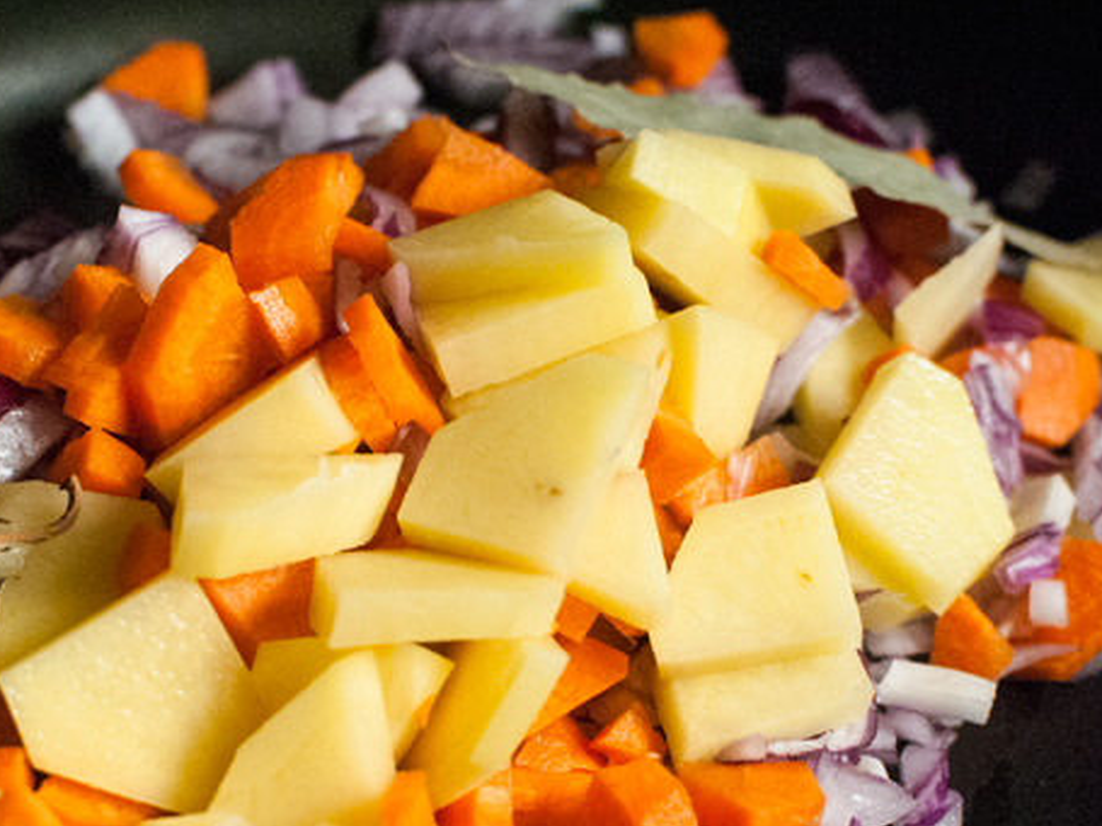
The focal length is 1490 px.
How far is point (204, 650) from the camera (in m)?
0.14
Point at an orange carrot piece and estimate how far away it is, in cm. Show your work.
Location: (192, 350)
Endpoints: (153, 451), (226, 255)
Span in pixels = √((226 − 153)² + (451 − 255)²) = 209 px
Physical span ≈ 2.1 cm
Distance from the camera = focal length × physical span ÷ span in pixels = 1490 × 2.1 ÷ 209 = 15.0 cm
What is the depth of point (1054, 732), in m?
0.17
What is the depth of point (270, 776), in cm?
13.6
